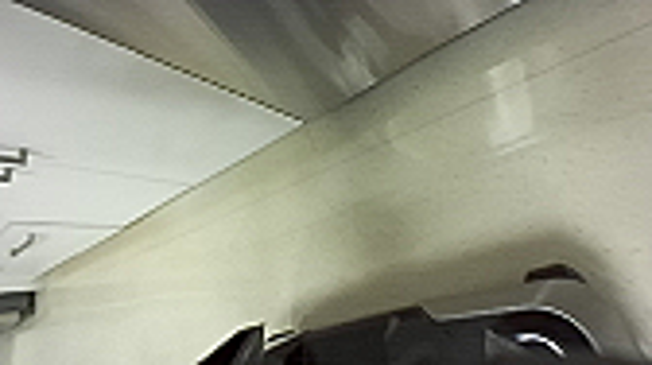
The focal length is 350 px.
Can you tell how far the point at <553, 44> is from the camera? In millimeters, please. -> ~634 mm
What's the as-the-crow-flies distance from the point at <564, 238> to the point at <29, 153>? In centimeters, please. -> ~116.9 cm
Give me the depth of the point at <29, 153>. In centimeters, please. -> ~85.0 cm
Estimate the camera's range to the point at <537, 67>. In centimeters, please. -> ~64.6 cm
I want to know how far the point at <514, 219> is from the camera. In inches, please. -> ~25.6 in
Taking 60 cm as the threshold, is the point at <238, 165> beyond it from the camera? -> yes
